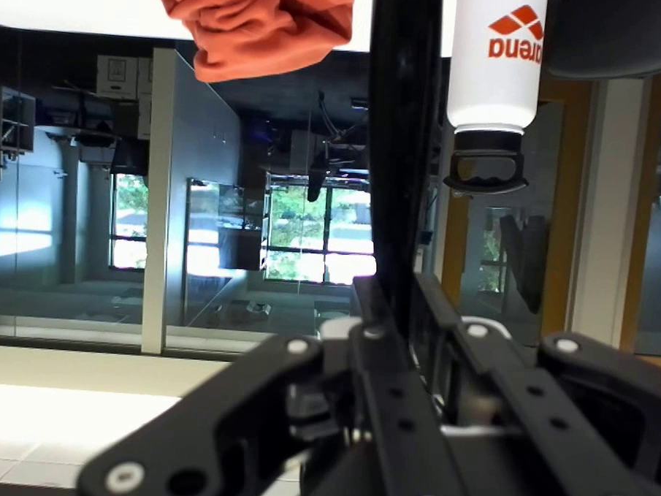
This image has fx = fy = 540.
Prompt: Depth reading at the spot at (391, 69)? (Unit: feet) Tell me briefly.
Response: 0.5 feet or so.

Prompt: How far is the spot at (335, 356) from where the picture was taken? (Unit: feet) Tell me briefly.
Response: I'd estimate 0.4 feet.

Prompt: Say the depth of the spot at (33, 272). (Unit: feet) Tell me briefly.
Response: Maybe 15.5 feet.

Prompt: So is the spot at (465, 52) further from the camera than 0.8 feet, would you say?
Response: Yep

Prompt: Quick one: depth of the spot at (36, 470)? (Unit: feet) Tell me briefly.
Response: The depth is 9.1 feet.

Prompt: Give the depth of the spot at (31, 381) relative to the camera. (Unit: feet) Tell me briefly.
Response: The depth is 10.9 feet.

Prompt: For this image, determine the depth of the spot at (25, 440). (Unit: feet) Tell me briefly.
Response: About 9.8 feet.

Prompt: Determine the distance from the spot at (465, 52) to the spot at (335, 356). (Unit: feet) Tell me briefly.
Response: I get 1.6 feet.

